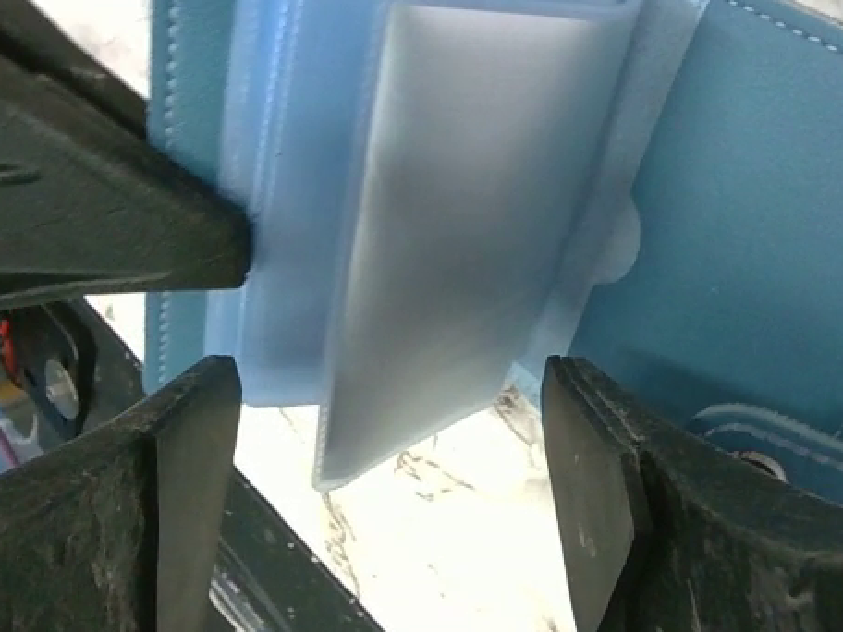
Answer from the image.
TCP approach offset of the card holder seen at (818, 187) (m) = 0.009
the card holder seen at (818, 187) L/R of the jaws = right
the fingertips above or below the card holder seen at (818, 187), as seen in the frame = below
